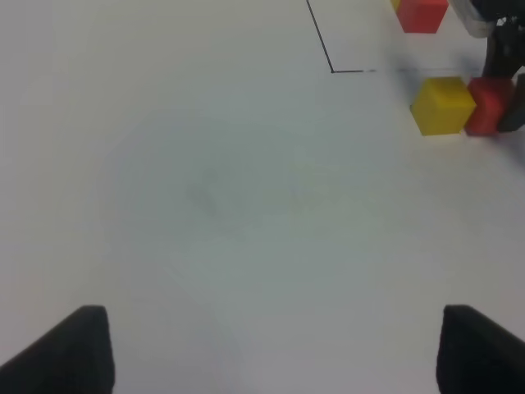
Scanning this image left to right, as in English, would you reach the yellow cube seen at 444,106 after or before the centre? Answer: after
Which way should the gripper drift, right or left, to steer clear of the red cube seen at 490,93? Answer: left
